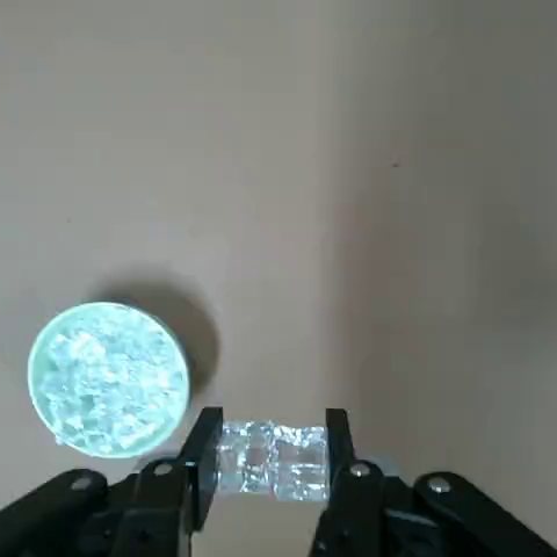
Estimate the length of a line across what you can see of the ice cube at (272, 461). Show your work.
Physical span ≈ 2.1 cm
Edges: (271, 495), (275, 423)
Span in pixels = √((275 − 271)² + (495 − 423)²) = 72 px
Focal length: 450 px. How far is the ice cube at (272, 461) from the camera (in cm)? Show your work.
Depth = focal length × physical span ÷ span in pixels = 450 × 2.1 ÷ 72 = 13.1 cm
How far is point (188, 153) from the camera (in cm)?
40.4
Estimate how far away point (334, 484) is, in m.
0.103
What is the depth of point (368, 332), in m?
0.422
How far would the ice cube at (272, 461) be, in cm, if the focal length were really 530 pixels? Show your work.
Depth = focal length × physical span ÷ span in pixels = 530 × 2.1 ÷ 72 = 15.5 cm
